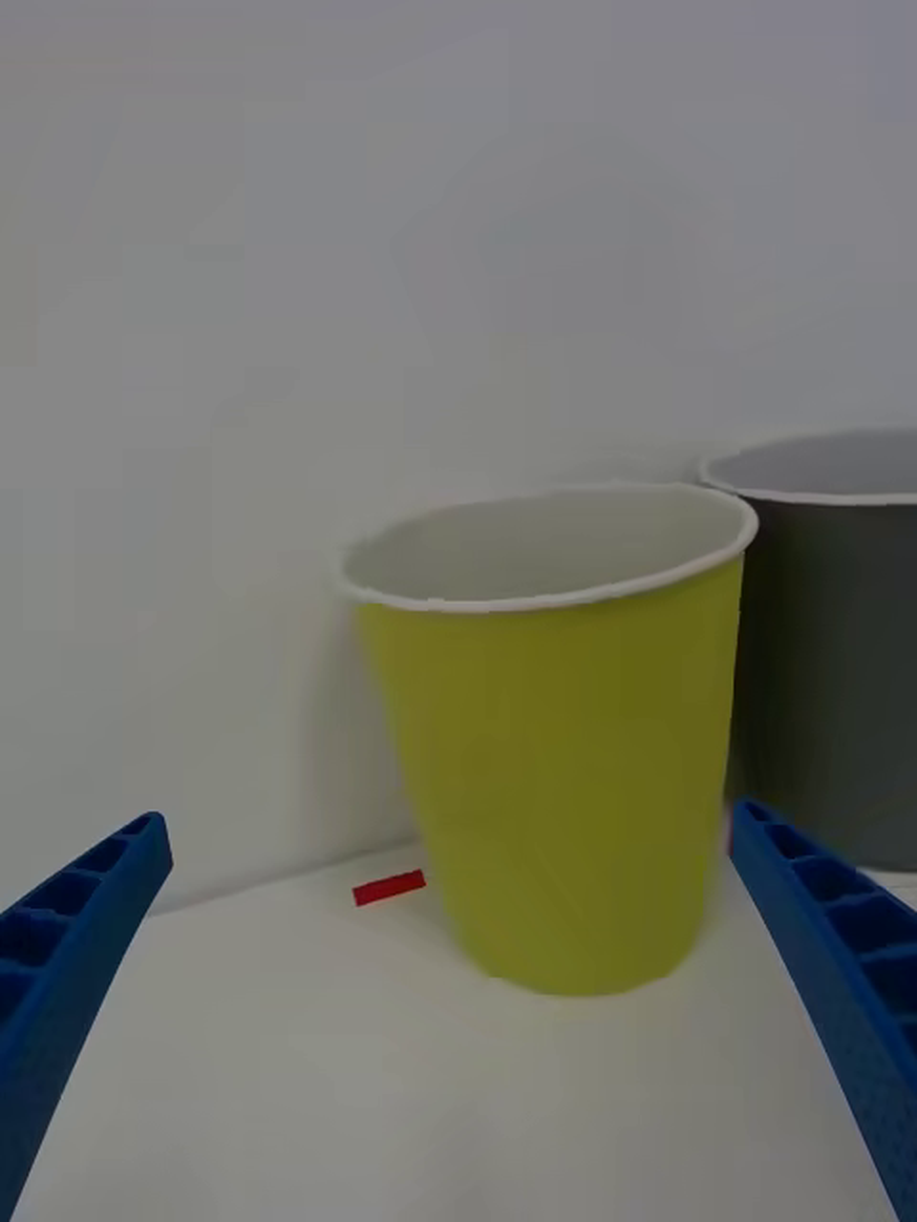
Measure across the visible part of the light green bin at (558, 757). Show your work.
Real size ≈ 28.2 cm
Edge pixels: (543, 496), (598, 993)
Size in pixels = √((598 − 543)² + (993 − 496)²) = 500 px
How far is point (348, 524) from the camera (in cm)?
45.4
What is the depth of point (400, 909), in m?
0.469
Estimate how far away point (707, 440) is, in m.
0.499
